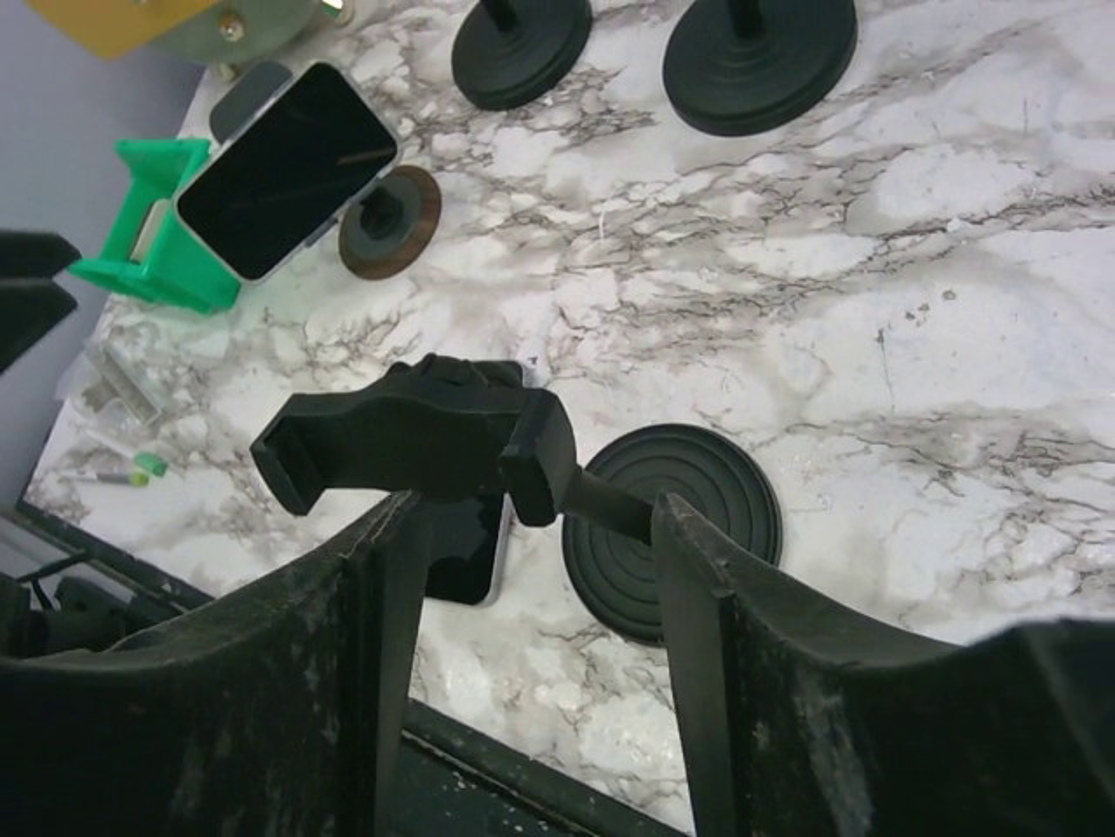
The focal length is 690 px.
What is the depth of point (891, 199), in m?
0.35
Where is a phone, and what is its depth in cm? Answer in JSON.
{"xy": [310, 156], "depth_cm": 42.8}
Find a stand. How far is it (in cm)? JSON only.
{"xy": [750, 65], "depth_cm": 38.8}
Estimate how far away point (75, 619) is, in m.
0.48
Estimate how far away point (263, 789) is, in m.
0.07
